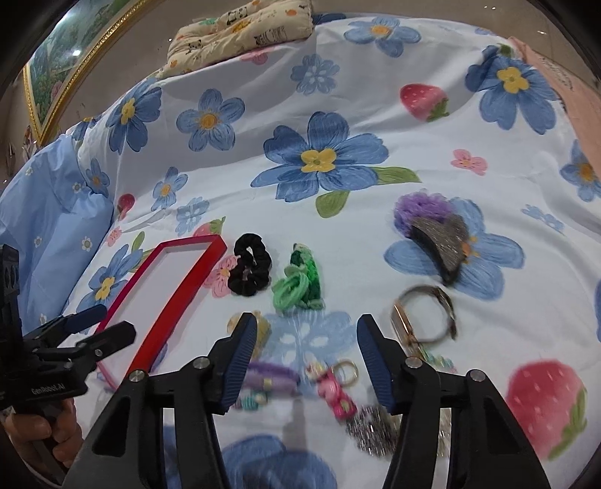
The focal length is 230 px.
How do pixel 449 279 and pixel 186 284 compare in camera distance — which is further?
pixel 186 284

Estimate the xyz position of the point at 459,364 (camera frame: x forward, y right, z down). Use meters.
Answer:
(0.146, 0.128, 0.088)

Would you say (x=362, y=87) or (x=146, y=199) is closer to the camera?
(x=362, y=87)

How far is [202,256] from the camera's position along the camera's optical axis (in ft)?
1.056

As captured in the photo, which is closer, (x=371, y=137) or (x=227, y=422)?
(x=227, y=422)

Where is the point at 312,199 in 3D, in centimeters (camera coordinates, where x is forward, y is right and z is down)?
(36.6, 1.2, -9.4)

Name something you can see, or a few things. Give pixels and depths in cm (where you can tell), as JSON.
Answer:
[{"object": "wristwatch", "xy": [424, 313], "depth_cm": 19.2}, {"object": "panda-print cushion", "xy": [240, 34]}, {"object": "light blue pillow", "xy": [48, 210]}, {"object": "pink charm", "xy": [337, 392], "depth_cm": 15.7}, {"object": "black scrunchie", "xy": [251, 270], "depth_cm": 28.2}]

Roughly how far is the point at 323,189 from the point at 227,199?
0.209 m

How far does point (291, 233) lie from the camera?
330 millimetres

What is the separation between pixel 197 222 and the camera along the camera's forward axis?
1.539 feet

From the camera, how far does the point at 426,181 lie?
0.336 meters

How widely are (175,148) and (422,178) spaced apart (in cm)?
59.0

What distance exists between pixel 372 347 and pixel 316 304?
142mm

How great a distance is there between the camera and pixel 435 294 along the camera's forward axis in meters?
0.197

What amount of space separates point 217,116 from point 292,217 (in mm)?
357

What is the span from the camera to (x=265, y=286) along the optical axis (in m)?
0.278

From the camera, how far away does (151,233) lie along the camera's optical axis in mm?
508

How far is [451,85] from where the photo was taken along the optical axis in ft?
1.073
